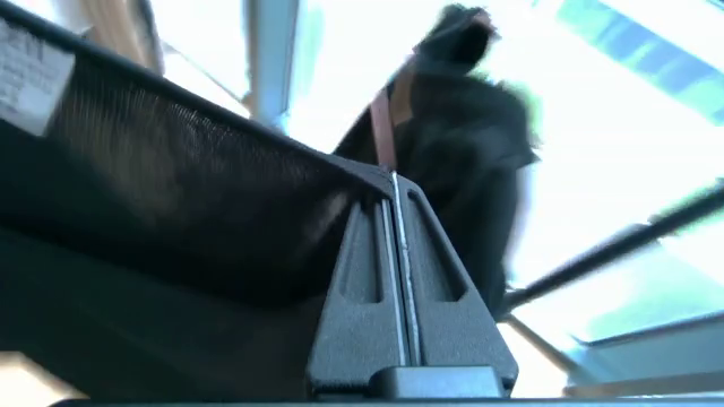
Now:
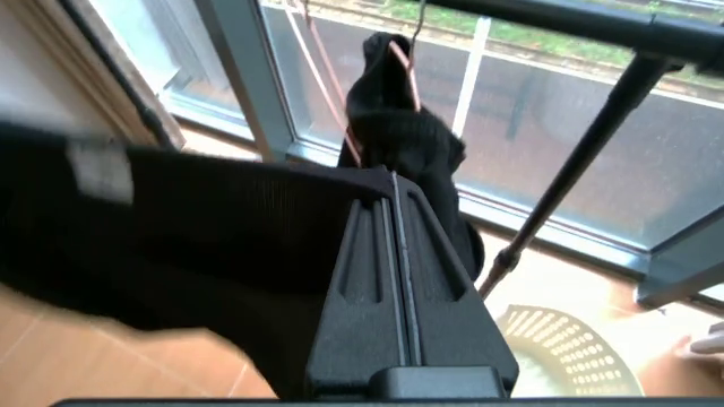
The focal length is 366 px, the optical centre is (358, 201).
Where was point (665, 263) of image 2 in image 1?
[598, 361]
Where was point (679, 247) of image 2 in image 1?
[617, 349]
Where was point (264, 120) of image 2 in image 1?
[265, 79]
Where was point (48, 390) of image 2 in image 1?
out of view
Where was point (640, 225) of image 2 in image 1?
[589, 317]
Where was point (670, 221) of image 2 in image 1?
[617, 322]
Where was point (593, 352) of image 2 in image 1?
out of view
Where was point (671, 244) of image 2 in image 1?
[609, 344]
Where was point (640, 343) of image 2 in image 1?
out of view
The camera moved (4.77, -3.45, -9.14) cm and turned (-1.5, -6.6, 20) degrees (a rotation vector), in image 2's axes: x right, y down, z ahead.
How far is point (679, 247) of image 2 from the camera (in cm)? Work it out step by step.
In image 1: (617, 349)
Lens distortion: small
Corrected for the turn = (617, 349) rotated by (1.5, 6.6, -20) degrees = (722, 239)
Disparity in x = 722 - 679 = 43 px
Pixels from centre = 722 - 358 = 364 px
Depth = (focal length * move right - pixels from centre * move ahead) / disparity = (366 * 4.77 - 364 * (-9.14)) / 43 = (1745.82 - (-3326.96)) / 43 = 5072.78 / 43 = 118.0 cm
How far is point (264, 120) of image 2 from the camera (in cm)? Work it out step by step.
In image 1: (265, 79)
Lens distortion: small
Corrected for the turn = (265, 79) rotated by (1.5, 6.6, -20) degrees = (271, 103)
Disparity in y = 103 - 120 = -17 px
Pixels from centre = 103 - 201 = -98 px
Depth = (focal length * move down - pixels from centre * move ahead) / disparity = (366 * (-3.45) - (-98) * (-9.14)) / (-17) = (-1262.7 - 895.72) / (-17) = -2158.42 / (-17) = 127.0 cm
